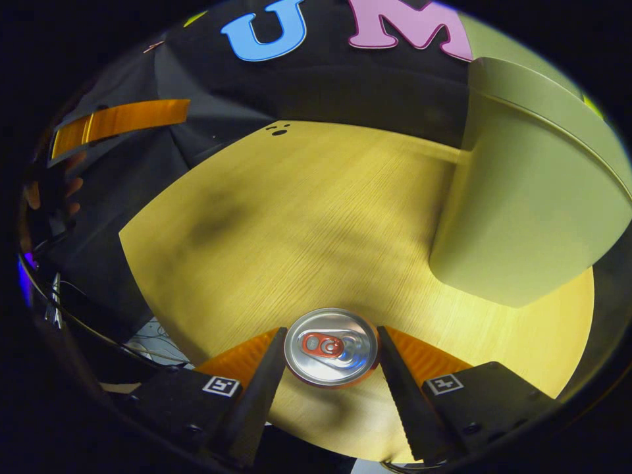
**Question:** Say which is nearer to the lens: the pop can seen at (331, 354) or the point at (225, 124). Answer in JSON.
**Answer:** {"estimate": "pop can seen at (331, 354)"}

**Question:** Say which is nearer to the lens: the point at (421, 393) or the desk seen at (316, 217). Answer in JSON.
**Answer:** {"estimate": "point at (421, 393)"}

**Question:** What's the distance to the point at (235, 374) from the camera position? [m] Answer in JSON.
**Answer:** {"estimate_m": 0.078}

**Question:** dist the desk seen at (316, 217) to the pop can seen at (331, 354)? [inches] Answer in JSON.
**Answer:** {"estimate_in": 10.2}

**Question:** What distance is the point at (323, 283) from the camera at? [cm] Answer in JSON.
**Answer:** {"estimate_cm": 26.1}

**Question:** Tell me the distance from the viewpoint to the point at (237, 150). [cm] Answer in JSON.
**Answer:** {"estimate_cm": 61.0}

